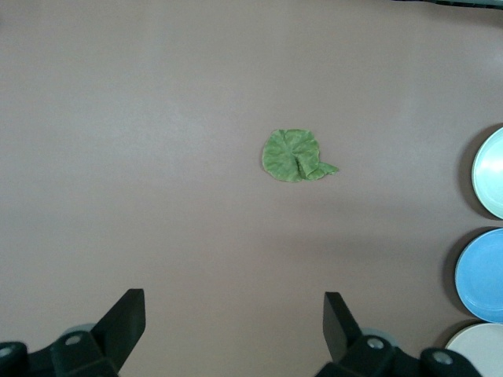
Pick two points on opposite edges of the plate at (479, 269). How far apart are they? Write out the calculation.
Physical span ≈ 17.1 cm
Edge pixels: (479, 236), (479, 317)
Span in the image = 317 − 236 = 81 px
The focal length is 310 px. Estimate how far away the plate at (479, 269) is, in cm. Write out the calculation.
Distance from the camera = focal length × physical span / span in the image = 310 × 17.1 / 81 = 65.4 cm
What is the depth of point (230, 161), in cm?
61.4
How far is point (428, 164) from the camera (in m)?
0.613
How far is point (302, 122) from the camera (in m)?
0.607
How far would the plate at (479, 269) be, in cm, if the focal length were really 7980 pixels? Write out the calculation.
Distance from the camera = focal length × physical span / span in the image = 7980 × 17.1 / 81 = 1684.7 cm
